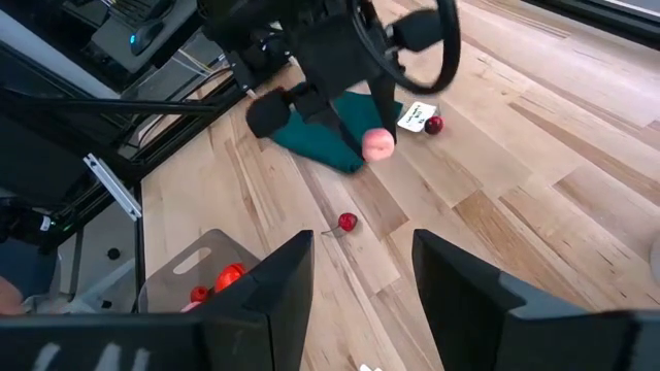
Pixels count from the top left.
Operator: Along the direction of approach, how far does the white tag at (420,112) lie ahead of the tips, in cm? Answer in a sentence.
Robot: The gripper's remaining advance to be level with the white tag at (420,112) is 37.0 cm.
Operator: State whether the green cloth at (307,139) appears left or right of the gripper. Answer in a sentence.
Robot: The green cloth at (307,139) is positioned to the gripper's left.
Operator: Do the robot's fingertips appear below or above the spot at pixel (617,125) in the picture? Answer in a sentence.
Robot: In the picture, the robot's fingertips are below the spot at pixel (617,125).
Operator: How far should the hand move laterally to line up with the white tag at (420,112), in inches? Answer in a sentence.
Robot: Measured left/right from the fingertips, the white tag at (420,112) sits 4.1 in right.
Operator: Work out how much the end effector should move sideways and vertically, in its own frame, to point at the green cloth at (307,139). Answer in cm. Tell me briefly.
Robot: It's 5.7 cm left and 6.2 cm down.
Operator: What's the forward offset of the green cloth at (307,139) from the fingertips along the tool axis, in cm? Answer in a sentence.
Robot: Along the tool axis, the green cloth at (307,139) sits beyond the tool tip by 42.2 cm.
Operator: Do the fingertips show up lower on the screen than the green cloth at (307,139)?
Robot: Yes.
